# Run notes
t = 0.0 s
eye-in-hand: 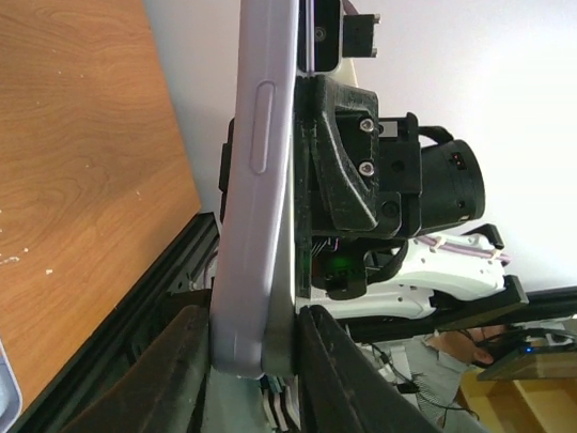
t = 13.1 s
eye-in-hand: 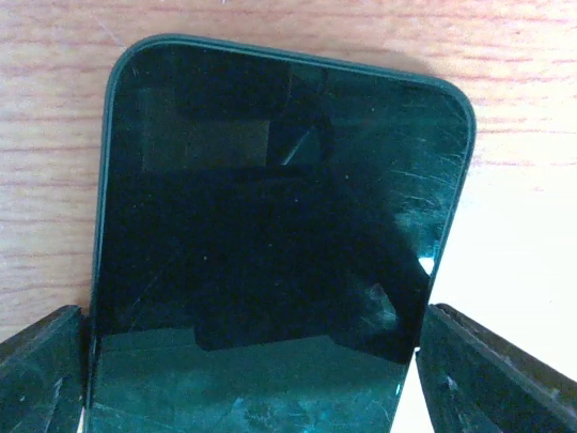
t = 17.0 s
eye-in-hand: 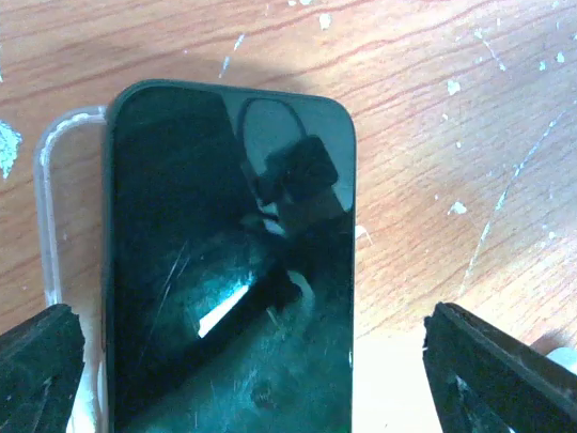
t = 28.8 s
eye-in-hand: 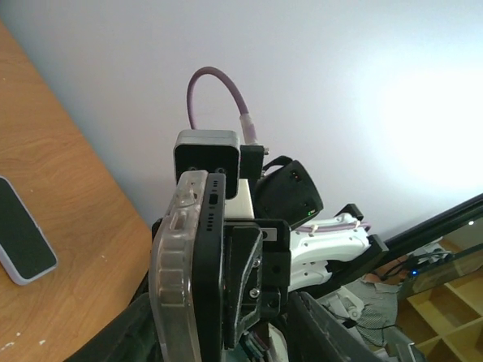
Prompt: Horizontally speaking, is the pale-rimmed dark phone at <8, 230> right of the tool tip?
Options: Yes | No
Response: No

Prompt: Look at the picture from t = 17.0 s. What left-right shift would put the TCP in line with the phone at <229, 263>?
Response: 0.6 cm left

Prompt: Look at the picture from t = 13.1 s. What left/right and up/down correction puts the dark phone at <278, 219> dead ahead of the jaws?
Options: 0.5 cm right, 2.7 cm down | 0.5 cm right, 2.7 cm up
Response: 0.5 cm right, 2.7 cm up

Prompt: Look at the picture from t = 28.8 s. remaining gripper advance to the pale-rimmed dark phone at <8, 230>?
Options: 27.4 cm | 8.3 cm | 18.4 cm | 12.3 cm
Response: 27.4 cm

